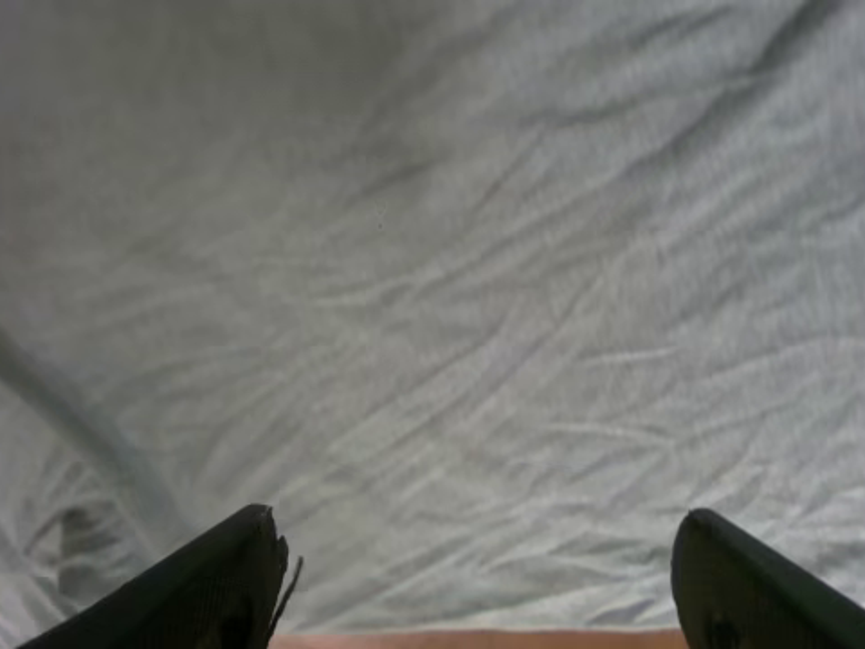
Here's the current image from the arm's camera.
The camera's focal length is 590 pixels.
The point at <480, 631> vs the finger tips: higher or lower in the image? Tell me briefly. In the image, the point at <480, 631> appears lower than the finger tips.
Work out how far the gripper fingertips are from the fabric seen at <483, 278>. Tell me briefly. The gap is 13.5 cm.
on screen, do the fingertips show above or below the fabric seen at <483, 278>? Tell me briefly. In the shot, the fingertips are below the fabric seen at <483, 278>.
